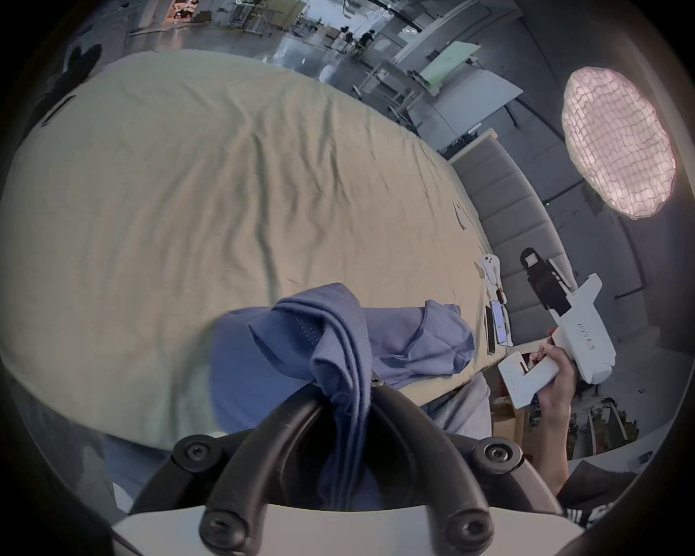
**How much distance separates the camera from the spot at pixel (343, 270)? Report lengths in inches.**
Roughly 12.1 in.

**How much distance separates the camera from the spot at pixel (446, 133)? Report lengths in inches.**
Roughly 87.6 in.

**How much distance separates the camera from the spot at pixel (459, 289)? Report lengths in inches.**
Roughly 20.2 in.

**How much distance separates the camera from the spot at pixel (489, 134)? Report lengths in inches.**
Roughly 32.6 in.

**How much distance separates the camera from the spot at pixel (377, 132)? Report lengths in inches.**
Roughly 24.2 in.

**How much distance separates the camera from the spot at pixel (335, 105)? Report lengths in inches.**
Roughly 21.3 in.

